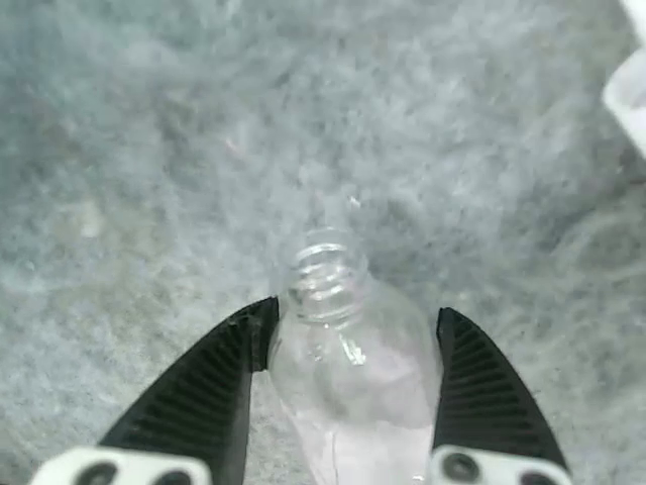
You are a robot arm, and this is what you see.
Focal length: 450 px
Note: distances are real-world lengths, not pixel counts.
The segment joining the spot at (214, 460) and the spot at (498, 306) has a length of 3.4in.
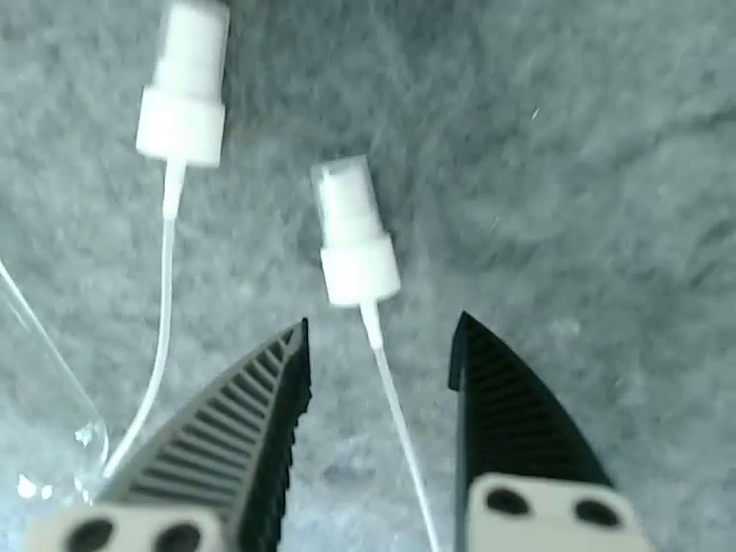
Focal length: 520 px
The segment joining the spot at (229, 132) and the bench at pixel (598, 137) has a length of 4.5in.
